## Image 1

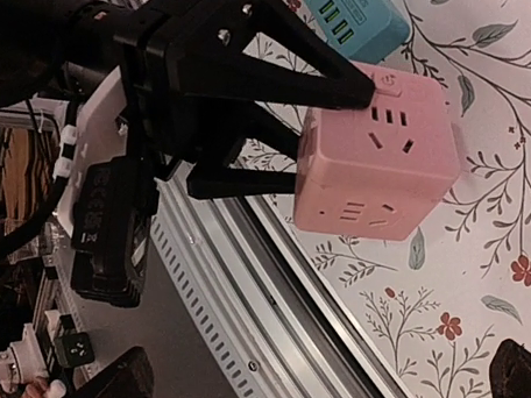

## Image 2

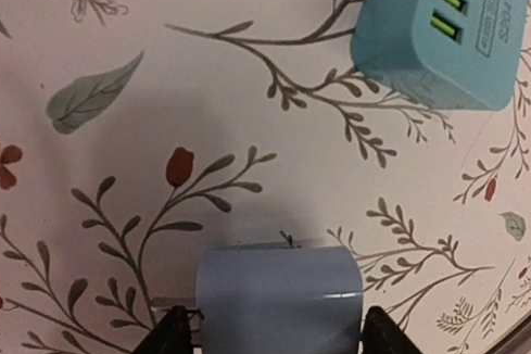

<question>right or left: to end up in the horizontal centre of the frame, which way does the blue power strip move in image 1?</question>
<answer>left</answer>
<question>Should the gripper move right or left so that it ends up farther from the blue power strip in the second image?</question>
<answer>left</answer>
